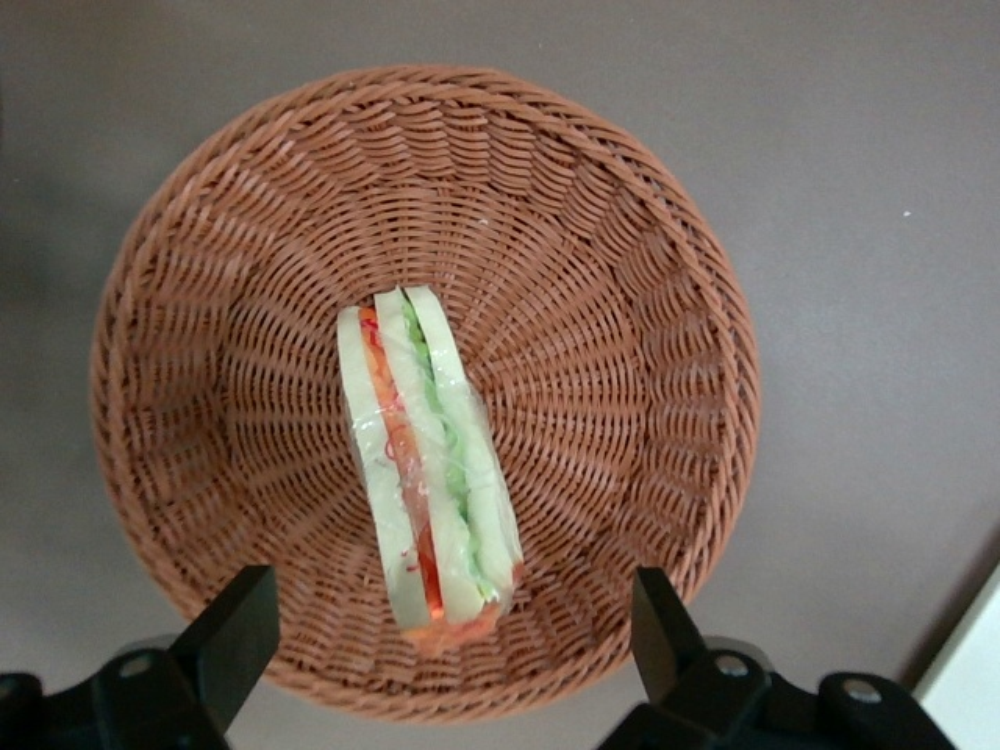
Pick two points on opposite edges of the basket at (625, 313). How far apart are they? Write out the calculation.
Physical size ≈ 28.8 cm
Edges: (155, 194), (699, 587)
Size in pixels = √((699 − 155)² + (587 − 194)²) = 671 px
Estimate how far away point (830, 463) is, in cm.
32.1
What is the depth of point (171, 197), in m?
0.252
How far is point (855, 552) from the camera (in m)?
0.328
